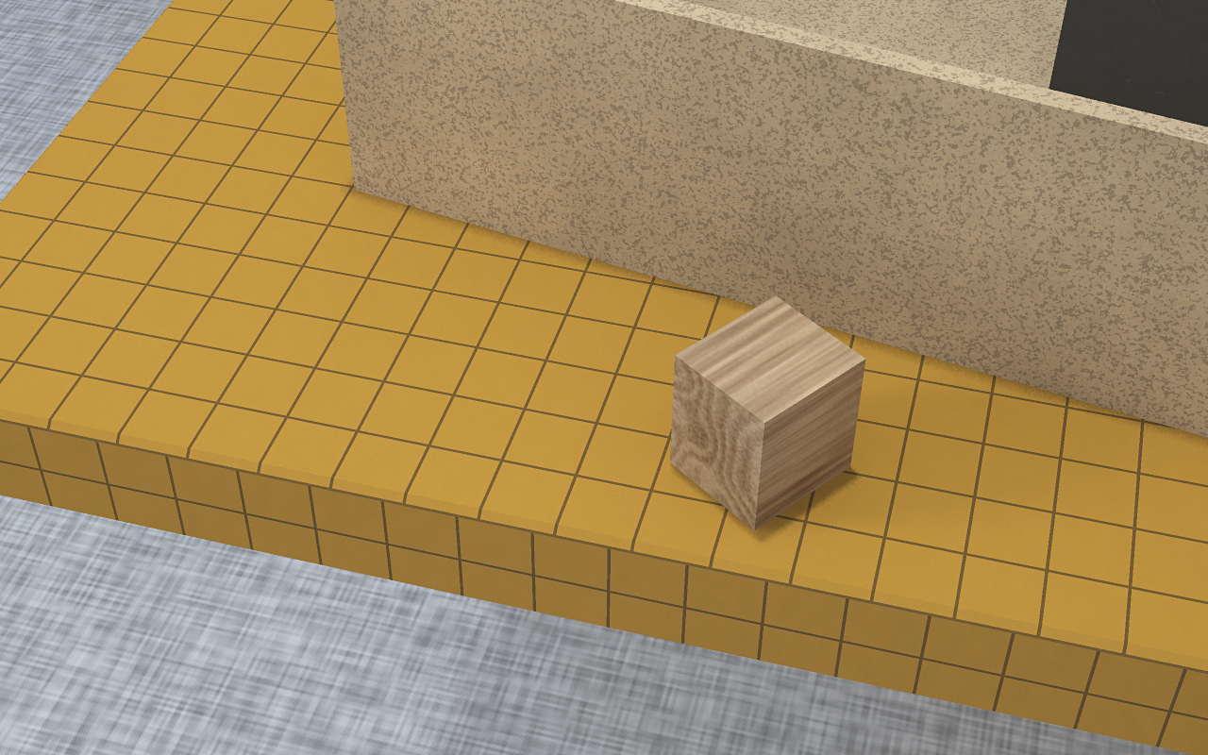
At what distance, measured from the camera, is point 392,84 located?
1.444ft

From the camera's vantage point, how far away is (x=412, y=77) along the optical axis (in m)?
0.436

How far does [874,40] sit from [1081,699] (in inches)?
8.67

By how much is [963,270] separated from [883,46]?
133 millimetres

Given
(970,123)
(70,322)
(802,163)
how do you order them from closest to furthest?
1. (970,123)
2. (802,163)
3. (70,322)

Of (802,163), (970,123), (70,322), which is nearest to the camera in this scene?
(970,123)

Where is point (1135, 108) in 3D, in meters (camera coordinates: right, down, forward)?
(0.141, -0.071, 0.476)

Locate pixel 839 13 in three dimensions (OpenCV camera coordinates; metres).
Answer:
(0.069, -0.107, 0.528)

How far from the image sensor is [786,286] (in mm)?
428

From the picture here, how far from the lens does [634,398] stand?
0.412m

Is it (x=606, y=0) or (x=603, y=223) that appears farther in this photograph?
(x=603, y=223)

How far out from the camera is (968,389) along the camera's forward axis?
41.5 centimetres

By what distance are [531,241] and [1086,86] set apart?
0.154 meters

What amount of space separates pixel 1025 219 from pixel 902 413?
0.053 meters

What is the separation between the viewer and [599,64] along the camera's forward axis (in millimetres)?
409

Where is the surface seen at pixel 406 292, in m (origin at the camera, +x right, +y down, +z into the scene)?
(-0.048, -0.021, 0.439)

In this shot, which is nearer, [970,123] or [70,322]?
[970,123]

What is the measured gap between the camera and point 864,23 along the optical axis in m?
0.525

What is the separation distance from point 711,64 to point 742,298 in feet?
0.212

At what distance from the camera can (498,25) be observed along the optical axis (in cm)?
41.4

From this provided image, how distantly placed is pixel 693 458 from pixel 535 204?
3.57 inches

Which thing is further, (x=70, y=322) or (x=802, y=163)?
(x=70, y=322)

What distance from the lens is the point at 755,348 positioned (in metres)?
0.377
